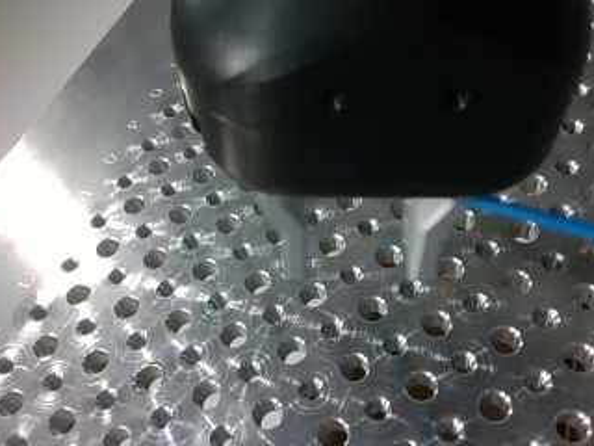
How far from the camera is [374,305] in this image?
0.180 metres

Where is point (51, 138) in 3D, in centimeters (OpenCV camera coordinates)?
(-10.7, -3.7, 25.3)

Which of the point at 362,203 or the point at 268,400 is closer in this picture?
the point at 268,400

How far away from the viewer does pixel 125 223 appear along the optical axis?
0.709ft

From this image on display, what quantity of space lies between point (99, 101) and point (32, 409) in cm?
14.2

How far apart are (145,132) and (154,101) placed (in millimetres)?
19

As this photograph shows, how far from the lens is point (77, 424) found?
0.566ft

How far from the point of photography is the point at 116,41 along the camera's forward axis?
0.288 metres

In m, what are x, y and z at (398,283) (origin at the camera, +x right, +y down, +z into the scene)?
(0.033, 0.019, 0.180)

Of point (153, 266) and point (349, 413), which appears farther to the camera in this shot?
point (153, 266)

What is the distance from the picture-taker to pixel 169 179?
0.226 metres

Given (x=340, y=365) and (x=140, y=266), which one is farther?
(x=140, y=266)

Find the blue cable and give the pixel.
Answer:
(570, 223)

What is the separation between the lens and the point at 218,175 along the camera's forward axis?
8.75 inches

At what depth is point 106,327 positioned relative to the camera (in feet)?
0.624

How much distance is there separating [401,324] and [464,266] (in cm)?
2.9

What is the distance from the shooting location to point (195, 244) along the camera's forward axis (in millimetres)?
205

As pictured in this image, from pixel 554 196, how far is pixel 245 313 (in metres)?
0.111
